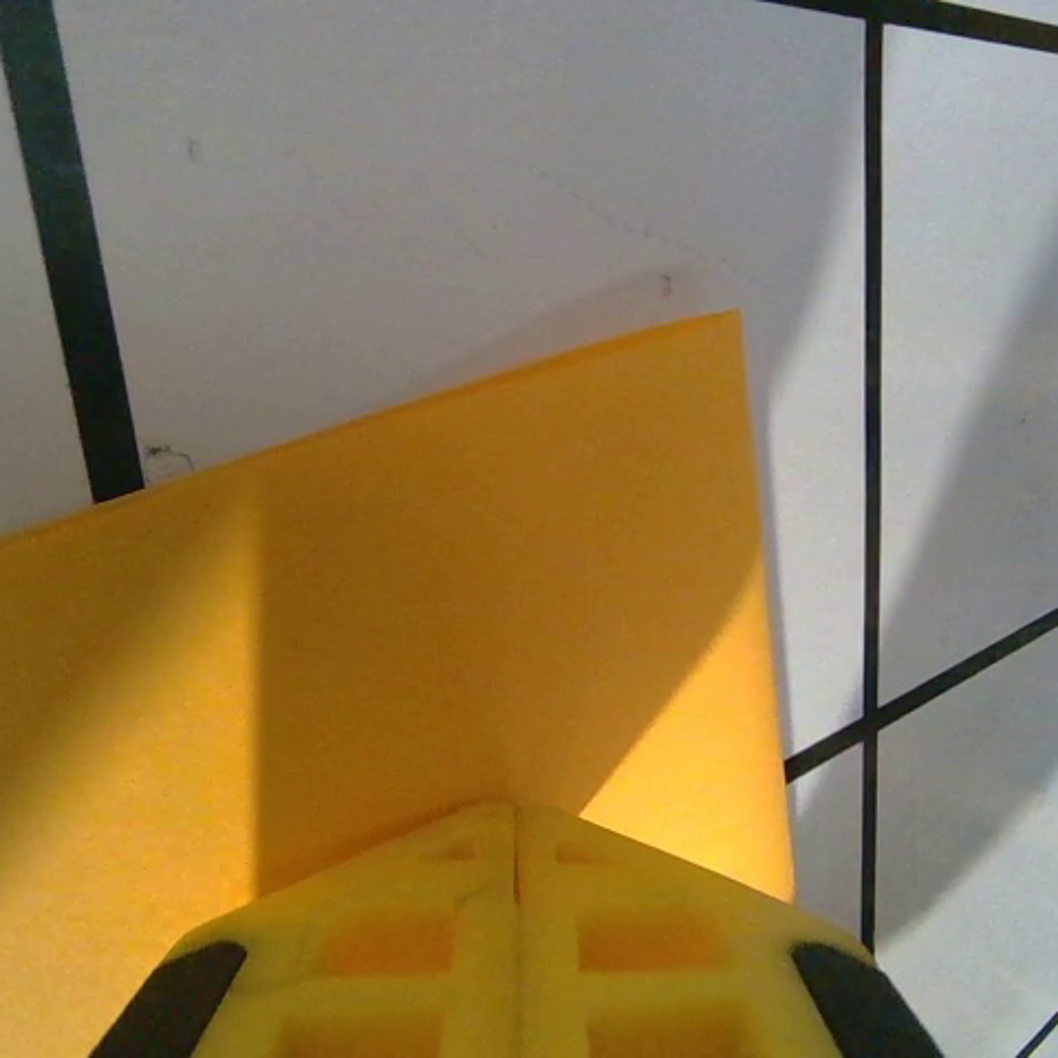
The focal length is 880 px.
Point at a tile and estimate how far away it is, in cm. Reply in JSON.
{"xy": [1021, 155], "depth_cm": 13.5}
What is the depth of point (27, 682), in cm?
6.4
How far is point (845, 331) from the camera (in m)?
0.116
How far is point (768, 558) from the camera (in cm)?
11.3
